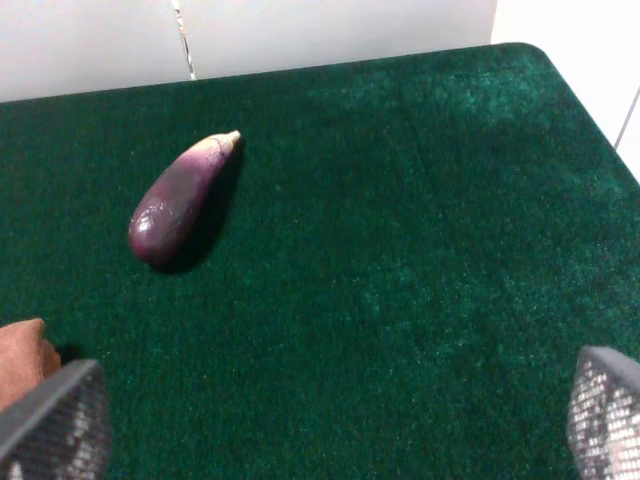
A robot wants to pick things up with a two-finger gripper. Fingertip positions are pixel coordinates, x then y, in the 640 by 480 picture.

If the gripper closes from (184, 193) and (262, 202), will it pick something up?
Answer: No

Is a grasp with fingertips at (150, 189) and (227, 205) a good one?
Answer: Yes

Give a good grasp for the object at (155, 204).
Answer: [[159, 173], [229, 211]]

